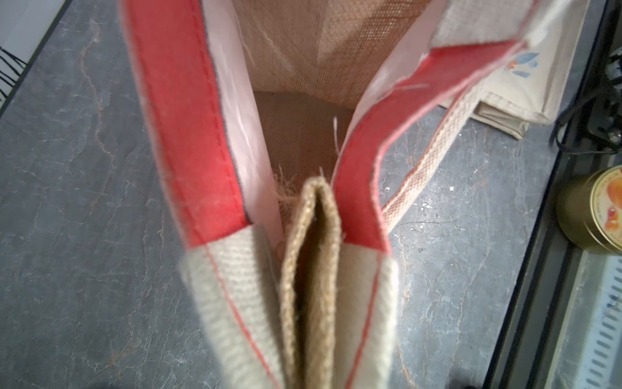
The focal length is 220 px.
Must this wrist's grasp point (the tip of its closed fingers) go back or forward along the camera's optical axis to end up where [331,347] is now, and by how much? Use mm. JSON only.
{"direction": "back", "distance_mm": 44}

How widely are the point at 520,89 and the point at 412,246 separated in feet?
0.747

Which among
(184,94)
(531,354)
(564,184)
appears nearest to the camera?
(184,94)

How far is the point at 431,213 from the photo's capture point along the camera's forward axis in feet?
0.934

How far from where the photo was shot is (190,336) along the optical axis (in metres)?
0.266

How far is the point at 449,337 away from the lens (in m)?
0.268

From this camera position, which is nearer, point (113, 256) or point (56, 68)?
point (113, 256)

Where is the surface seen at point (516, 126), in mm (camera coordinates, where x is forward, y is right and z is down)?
(286, 274, -86)

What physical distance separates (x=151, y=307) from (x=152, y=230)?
8.8 cm

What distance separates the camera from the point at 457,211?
0.285m

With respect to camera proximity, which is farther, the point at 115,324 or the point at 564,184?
the point at 564,184

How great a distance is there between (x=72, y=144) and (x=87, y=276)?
16.5 centimetres

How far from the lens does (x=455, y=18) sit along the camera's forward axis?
0.067m

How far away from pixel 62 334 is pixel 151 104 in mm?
381

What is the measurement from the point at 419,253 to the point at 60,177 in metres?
0.479

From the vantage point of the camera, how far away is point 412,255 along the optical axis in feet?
0.914

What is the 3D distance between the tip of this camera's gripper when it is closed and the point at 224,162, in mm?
72

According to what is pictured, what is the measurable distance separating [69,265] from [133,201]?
10.6 centimetres

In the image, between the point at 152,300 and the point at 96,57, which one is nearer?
the point at 152,300

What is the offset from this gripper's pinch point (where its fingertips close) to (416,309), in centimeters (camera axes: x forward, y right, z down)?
(17.6, 13.4, 8.2)

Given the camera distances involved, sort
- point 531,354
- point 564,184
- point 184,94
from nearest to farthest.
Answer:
point 184,94
point 531,354
point 564,184

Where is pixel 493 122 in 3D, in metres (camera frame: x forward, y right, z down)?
(0.290, 0.248, -0.092)

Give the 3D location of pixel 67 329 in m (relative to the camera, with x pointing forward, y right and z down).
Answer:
(0.266, -0.297, 0.153)

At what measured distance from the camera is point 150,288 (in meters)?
0.272

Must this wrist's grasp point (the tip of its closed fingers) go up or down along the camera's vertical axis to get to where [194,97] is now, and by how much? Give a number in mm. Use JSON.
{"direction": "up", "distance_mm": 77}

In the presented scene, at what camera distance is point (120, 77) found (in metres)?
0.301

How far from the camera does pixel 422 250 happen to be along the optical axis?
279mm
